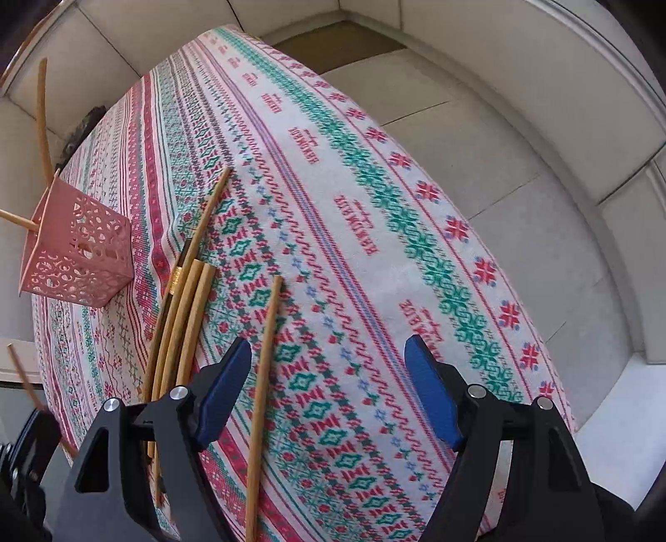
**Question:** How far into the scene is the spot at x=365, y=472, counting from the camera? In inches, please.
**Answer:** about 4.4 in

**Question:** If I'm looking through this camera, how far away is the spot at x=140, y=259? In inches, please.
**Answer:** about 7.0 in

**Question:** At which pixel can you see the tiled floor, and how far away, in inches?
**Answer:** x=520, y=138, 17.7 in

